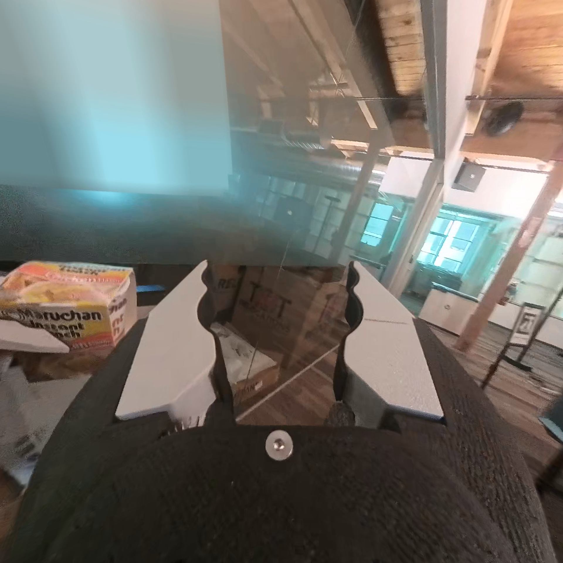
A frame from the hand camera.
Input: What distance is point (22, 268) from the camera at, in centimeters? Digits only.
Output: 22.8
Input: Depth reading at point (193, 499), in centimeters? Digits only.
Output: 4.3
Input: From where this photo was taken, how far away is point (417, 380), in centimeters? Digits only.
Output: 6.7
